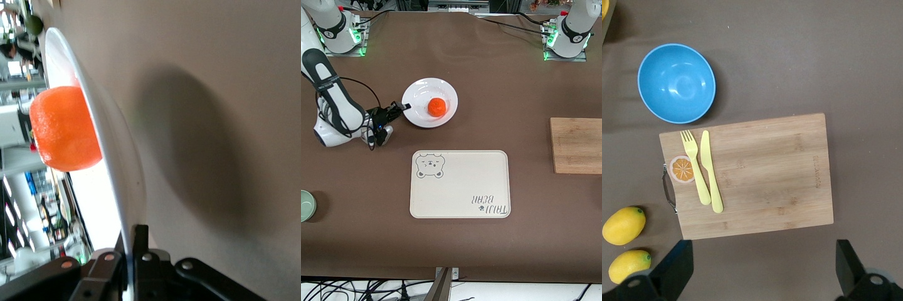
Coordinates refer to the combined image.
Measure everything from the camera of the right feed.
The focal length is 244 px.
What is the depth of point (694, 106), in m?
0.454
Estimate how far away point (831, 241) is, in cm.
54.0
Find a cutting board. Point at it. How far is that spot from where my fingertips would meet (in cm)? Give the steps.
Where the fingertips would meet: at (765, 245), depth ≈ 16.4 cm
Cutting board: at (759, 176), depth ≈ 49.6 cm
Ahead = object depth − fingertip depth = 49.6 − 16.4 = 33.2 cm
Right of the fingertips ≈ -3.1 cm
Down from the fingertips ≈ -1.6 cm
Distance = √(ahead² + right² + down²) = √(33.2² + (-3.1)² + (-1.6)²) = 33.4 cm
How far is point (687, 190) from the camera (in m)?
0.500
